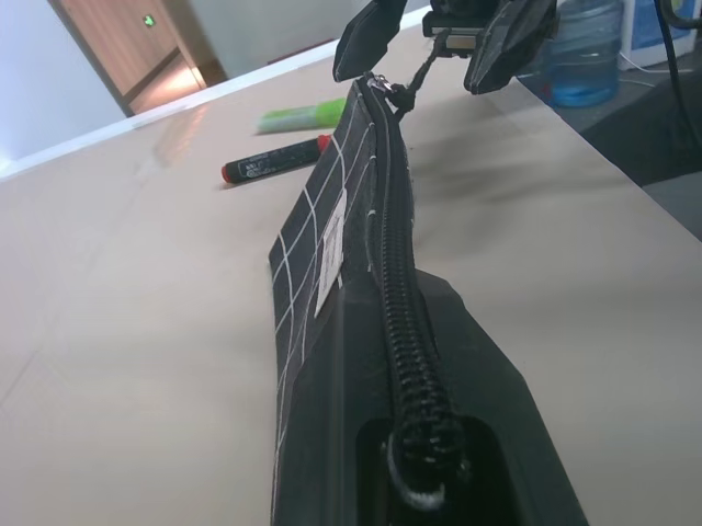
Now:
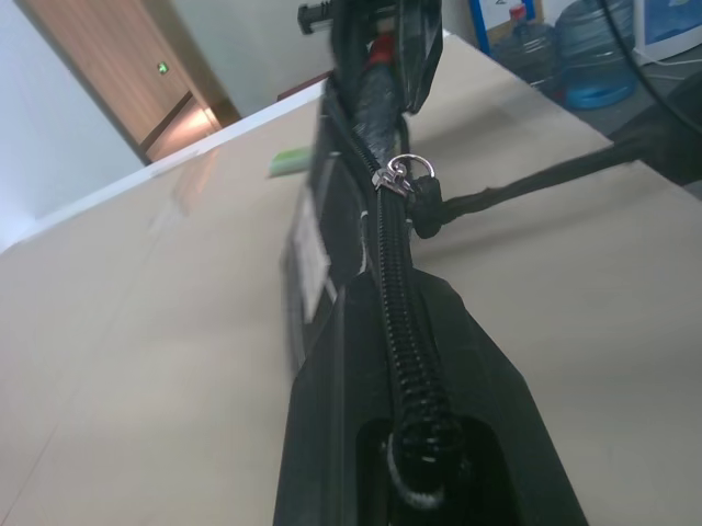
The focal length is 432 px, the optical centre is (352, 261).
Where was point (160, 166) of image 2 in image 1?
[144, 118]
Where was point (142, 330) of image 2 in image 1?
[121, 267]
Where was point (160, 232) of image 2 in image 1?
[143, 180]
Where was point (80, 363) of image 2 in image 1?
[58, 295]
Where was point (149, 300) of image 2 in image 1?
[130, 241]
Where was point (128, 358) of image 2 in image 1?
[108, 292]
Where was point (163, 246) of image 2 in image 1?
[146, 192]
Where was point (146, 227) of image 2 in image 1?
[128, 174]
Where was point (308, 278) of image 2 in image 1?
moved
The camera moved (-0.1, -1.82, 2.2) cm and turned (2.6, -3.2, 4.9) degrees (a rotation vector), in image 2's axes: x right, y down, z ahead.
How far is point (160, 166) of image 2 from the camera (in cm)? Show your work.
Same point in image 1: (144, 118)
Lens distortion: small
Without the rotation = (144, 118) rotated by (-2.6, 3.2, -4.9) degrees = (165, 159)
Shift in y = 159 − 166 = -7 px, too small to triangulate
Depth by eye ≈ 76.6 cm
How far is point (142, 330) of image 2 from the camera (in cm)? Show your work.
Same point in image 1: (121, 267)
Lens distortion: small
Without the rotation = (121, 267) rotated by (-2.6, 3.2, -4.9) degrees = (153, 304)
Shift in y = 304 − 330 = -26 px
Pixels from centre = 304 − 261 = 43 px
Depth = (focal length × move down − pixels from centre × move ahead) / shift = (432 × (-1.82) − 43 × 2.2) / (-26) = (-786.24 − 94.6) / (-26) = -880.84 / (-26) = 33.9 cm
